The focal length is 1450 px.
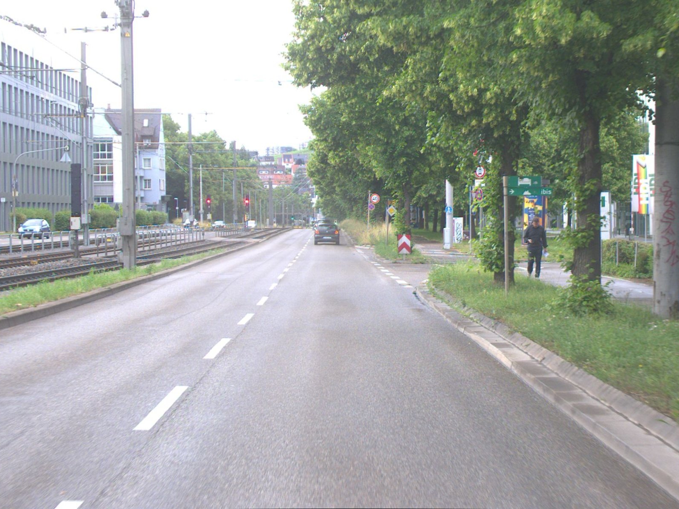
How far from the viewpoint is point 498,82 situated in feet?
88.1

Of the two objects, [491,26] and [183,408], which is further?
[491,26]

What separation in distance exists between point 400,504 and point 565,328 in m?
9.71

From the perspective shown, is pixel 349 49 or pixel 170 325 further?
pixel 349 49

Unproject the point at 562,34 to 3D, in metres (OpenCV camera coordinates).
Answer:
(2.70, -2.64, 17.56)

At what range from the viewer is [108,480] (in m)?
8.77

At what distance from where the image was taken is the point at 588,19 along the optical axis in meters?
17.8

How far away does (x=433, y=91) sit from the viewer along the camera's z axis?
27.6 metres

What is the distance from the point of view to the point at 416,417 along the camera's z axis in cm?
1190

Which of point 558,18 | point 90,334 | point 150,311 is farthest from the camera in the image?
point 150,311

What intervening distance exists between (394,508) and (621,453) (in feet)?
8.72

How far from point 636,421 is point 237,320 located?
42.8 ft

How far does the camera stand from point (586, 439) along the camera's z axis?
10.6m

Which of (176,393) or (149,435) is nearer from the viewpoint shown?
(149,435)

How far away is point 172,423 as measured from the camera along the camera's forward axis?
11.3 meters

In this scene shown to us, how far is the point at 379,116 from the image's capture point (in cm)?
5999

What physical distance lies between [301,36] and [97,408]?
1767 centimetres

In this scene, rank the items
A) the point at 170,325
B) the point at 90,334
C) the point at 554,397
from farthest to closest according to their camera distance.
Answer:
the point at 170,325
the point at 90,334
the point at 554,397

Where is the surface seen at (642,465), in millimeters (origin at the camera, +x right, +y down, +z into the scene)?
(1955, 1351, 9358)

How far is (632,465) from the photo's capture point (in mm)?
9527

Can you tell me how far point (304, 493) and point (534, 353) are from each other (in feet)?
28.4

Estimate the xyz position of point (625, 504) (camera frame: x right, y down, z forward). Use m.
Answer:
(1.60, 1.39, 8.10)

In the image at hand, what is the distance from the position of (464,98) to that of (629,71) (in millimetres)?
7279
